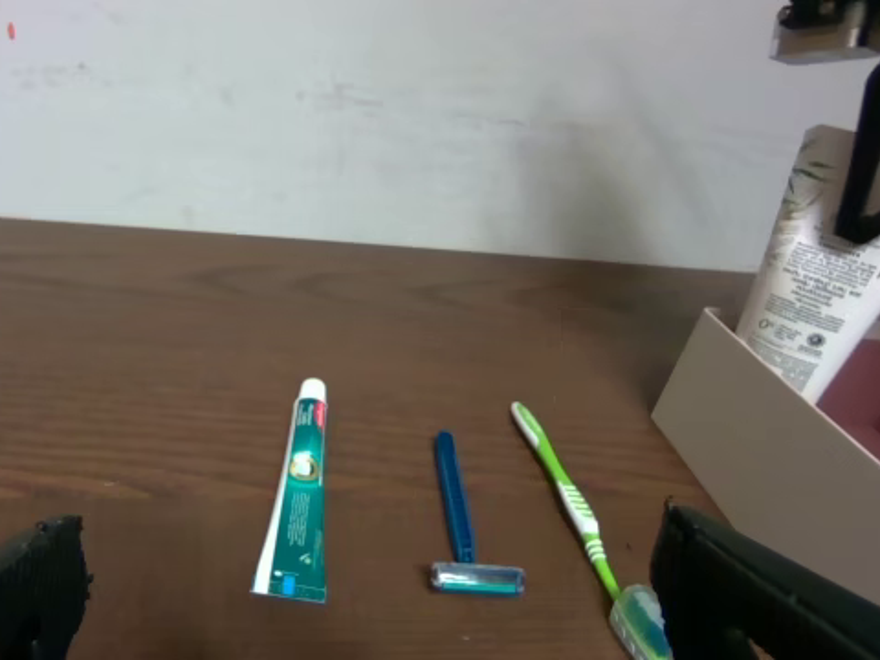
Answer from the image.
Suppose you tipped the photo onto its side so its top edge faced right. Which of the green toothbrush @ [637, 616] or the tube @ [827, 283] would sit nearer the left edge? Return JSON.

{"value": "the green toothbrush"}

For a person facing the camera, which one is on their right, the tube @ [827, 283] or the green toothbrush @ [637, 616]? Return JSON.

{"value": "the green toothbrush"}

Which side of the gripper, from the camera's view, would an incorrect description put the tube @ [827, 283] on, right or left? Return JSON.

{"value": "left"}

